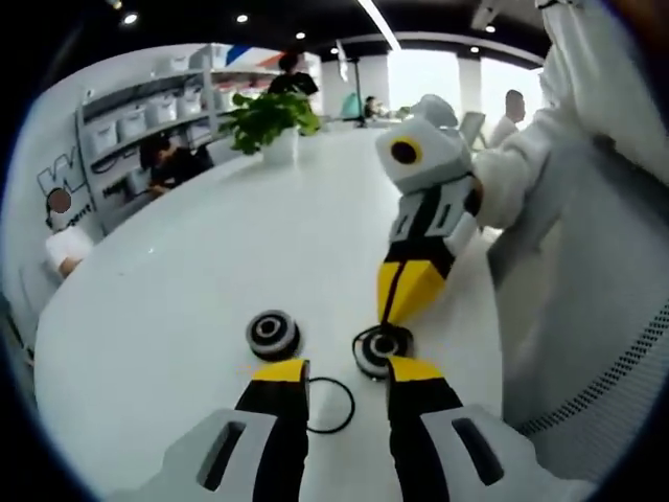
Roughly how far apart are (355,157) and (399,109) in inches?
143.47

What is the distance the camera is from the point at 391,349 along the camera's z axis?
0.457 feet

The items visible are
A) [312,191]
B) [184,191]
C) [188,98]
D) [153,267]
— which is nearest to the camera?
[153,267]

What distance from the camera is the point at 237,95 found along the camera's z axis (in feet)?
1.818

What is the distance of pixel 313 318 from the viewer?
19.0 centimetres

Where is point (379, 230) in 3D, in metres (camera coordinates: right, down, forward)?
(0.052, -0.035, 0.298)

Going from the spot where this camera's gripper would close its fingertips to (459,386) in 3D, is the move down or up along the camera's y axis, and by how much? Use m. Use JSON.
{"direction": "down", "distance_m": 0.035}

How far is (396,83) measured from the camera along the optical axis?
11.943ft

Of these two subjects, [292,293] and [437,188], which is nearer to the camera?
[437,188]

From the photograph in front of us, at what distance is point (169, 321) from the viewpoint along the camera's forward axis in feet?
0.626

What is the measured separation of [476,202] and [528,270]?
0.108 metres

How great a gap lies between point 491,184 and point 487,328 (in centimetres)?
14.2

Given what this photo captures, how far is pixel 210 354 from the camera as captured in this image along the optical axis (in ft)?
0.528

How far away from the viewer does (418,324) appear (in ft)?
0.570

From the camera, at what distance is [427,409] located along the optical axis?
6.1cm

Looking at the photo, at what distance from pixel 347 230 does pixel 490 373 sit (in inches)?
9.61

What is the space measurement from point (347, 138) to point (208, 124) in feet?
6.981

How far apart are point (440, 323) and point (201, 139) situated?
117.51 inches

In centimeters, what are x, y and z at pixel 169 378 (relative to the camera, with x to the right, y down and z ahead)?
(-16.0, 11.3, 13.5)

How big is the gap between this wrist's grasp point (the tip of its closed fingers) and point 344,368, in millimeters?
42

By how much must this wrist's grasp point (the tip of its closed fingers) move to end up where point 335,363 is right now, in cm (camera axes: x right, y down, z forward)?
(-0.9, 2.3, 3.8)

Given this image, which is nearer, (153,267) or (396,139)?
(396,139)

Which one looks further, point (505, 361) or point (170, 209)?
point (170, 209)

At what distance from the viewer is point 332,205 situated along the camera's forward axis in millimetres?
379

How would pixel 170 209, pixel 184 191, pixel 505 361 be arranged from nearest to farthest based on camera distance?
pixel 505 361 → pixel 170 209 → pixel 184 191

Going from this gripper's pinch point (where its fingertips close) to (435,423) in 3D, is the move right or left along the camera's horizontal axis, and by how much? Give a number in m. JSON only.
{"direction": "right", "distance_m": 0.026}

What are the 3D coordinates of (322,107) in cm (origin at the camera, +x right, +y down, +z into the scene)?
(-45.6, -348.6, 434.7)
